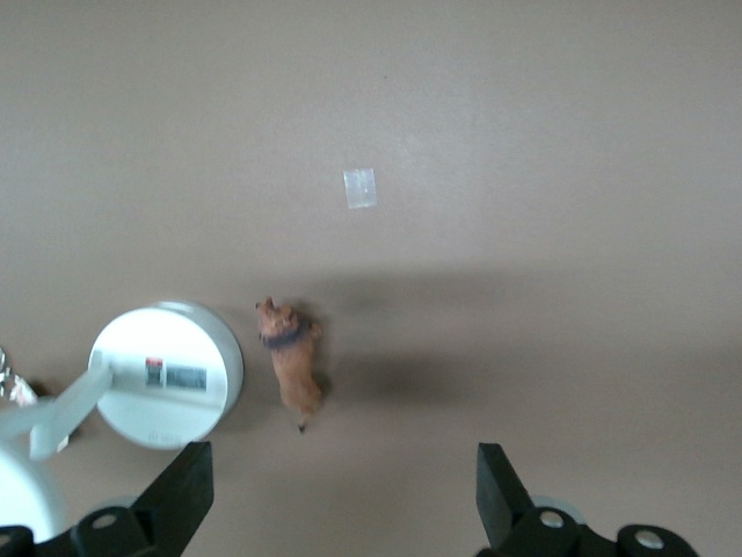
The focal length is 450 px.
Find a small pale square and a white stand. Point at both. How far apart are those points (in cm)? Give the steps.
Small pale square: at (359, 187), depth ~ 36.1 cm
White stand: at (166, 374), depth ~ 37.0 cm
Offset in the image plane ~ 22.1 cm
Depth offset = 37.0 - 36.1 = 0.9 cm
Straight-line distance = sqrt(offset in the image plane**2 + depth offset**2) = sqrt(22.1**2 + 0.9**2) = 22.1 cm
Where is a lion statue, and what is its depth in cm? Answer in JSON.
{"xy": [291, 361], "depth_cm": 33.1}
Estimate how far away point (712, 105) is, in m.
0.334
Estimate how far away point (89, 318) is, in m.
0.394
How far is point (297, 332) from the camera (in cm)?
32.0
